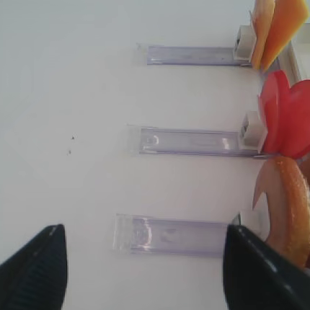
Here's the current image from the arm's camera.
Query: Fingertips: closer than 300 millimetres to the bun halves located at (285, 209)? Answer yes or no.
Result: yes
